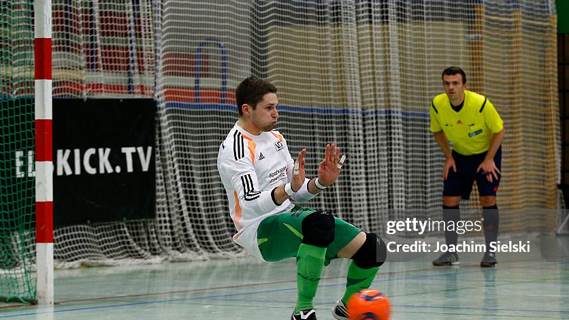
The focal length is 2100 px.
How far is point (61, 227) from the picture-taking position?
62.7 ft

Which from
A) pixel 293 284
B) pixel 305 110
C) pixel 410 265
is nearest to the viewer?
pixel 293 284

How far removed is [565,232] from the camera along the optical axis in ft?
100

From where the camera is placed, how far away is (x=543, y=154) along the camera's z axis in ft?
100

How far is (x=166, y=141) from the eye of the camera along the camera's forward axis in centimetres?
2102

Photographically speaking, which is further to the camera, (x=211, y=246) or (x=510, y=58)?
(x=510, y=58)

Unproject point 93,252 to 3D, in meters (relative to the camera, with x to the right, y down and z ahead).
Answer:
(-1.83, 0.89, 20.17)

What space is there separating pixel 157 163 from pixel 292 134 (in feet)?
11.2

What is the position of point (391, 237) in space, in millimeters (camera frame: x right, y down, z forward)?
(1346, 970, 26310)

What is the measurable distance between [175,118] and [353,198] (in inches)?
147

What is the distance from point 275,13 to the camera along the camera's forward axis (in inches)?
923

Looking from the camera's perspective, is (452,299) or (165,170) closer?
(452,299)

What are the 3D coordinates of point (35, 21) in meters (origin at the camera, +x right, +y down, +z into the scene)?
(-1.57, -0.88, 13.30)

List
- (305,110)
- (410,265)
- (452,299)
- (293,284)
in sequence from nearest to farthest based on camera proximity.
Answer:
(452,299)
(293,284)
(410,265)
(305,110)

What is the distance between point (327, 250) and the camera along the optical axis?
35.3 feet

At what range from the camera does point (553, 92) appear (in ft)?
100

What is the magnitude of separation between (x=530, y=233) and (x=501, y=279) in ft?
43.2

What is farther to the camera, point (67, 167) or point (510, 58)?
point (510, 58)

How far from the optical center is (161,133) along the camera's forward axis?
21.0m

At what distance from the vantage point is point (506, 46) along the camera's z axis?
29209 mm

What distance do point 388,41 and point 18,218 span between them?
897cm

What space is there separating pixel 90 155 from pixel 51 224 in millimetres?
6227

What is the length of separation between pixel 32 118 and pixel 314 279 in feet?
25.0
